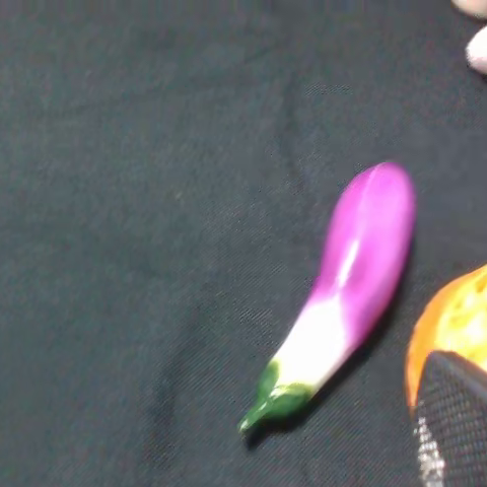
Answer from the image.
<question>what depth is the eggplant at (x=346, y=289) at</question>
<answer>approx. 351 millimeters</answer>
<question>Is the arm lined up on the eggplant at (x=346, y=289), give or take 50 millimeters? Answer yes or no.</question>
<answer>no</answer>
